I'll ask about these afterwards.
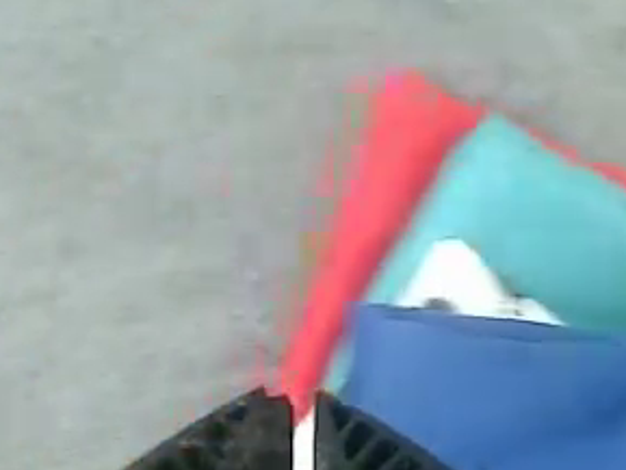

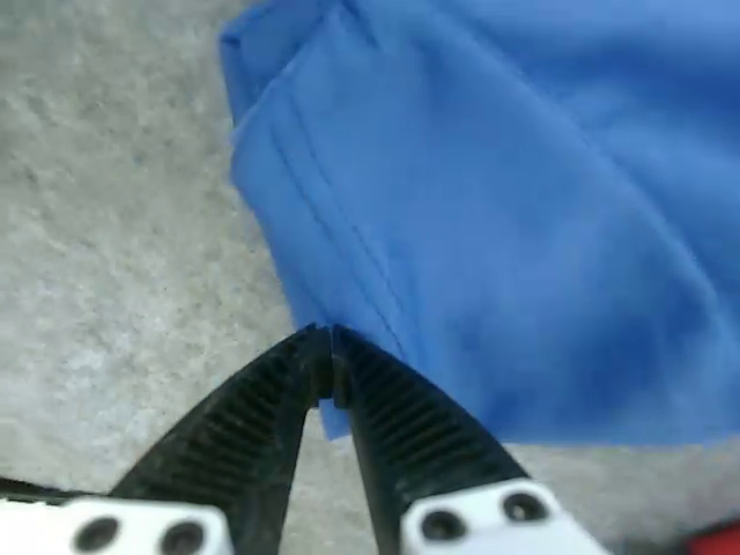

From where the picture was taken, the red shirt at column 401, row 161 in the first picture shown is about 28 cm away.
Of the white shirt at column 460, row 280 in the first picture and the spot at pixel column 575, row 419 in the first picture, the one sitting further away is the white shirt at column 460, row 280 in the first picture.
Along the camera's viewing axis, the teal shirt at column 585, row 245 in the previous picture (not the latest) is 26 cm out.
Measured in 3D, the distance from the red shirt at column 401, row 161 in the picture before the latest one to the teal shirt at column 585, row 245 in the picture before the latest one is 6 cm.
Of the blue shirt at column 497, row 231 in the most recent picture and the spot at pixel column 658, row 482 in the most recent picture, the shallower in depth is the blue shirt at column 497, row 231 in the most recent picture.
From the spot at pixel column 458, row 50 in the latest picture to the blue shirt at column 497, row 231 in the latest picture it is 4 cm.
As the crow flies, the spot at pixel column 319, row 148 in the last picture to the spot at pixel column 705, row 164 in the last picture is 8 cm.
